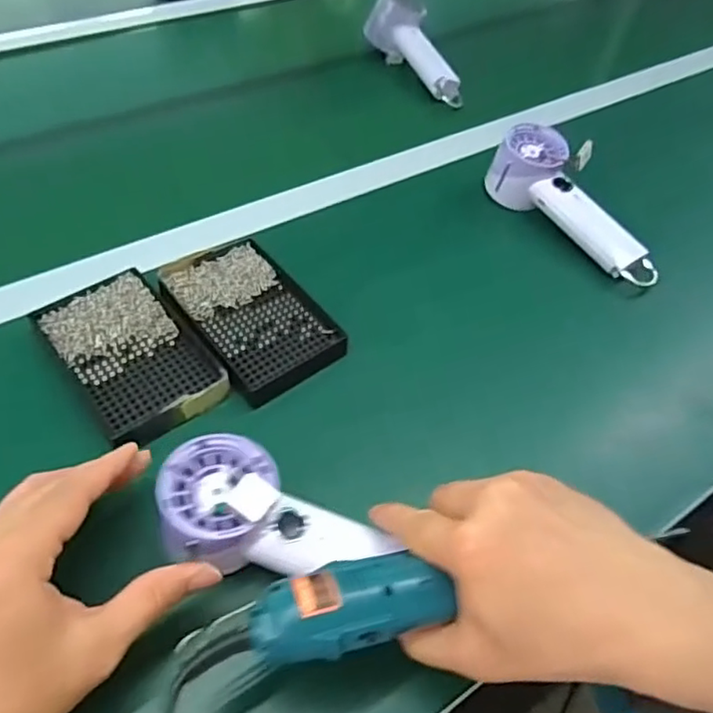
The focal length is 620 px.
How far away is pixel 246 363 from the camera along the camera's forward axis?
45.7cm

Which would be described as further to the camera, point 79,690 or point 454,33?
point 454,33

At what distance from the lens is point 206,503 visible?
34.9 centimetres

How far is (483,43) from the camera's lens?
1751 millimetres

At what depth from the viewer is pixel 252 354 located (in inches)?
18.29

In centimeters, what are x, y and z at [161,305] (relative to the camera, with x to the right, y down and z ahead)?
(-15.2, -4.0, 47.7)

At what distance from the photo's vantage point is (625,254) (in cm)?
55.7

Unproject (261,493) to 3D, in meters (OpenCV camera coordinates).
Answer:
(-0.053, 0.075, 0.341)

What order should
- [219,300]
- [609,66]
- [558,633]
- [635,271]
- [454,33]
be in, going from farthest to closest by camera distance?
[454,33]
[609,66]
[635,271]
[219,300]
[558,633]

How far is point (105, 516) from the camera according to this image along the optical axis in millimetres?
399

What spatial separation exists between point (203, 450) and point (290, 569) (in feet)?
0.28

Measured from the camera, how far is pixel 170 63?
95.7cm

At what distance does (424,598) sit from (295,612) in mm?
62

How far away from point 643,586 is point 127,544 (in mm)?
298

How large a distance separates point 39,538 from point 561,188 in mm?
522

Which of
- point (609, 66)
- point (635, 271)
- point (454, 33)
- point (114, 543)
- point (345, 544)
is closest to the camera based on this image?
point (345, 544)

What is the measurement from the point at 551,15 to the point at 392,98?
112.3 cm

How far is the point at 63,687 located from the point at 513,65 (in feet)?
6.09

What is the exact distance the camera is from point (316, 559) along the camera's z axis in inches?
13.69

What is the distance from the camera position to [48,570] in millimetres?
284

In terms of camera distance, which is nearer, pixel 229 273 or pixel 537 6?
pixel 229 273

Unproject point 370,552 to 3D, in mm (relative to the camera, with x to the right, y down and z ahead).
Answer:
(8, 113, 358)

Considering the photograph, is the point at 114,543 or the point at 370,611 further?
the point at 114,543
